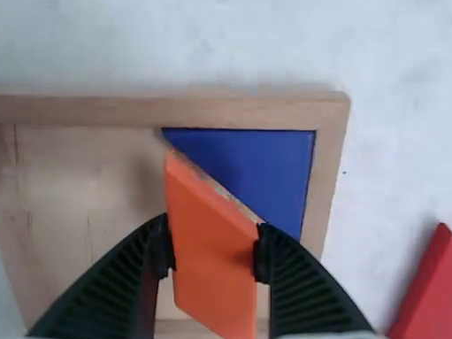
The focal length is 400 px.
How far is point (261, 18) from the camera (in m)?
0.118
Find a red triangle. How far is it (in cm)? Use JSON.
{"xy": [445, 294], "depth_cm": 17.2}
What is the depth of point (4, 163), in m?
0.140
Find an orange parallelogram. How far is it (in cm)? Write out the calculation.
Location: (210, 259)
Opposite edges: (174, 257), (253, 250)
Size in the image = √((253 − 174)² + (257 − 250)²) = 79 px
Actual size ≈ 2.6 cm
Depth = focal length × actual size ÷ size in the image = 400 × 2.6 ÷ 79 = 13.2 cm
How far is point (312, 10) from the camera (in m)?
0.117
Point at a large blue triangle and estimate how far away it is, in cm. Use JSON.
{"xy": [259, 171], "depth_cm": 13.8}
